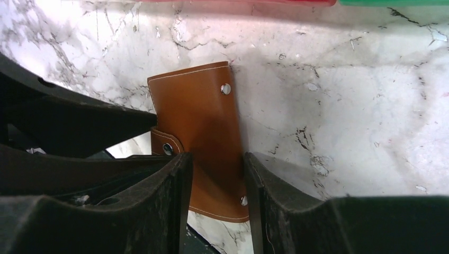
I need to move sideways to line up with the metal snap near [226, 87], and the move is 0.6cm to the right.
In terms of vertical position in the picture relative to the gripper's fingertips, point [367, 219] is further down.
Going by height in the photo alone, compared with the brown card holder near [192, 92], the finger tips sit lower.
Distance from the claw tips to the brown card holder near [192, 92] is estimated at 4.5cm.
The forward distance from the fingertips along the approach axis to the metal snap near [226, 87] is 2.8cm.
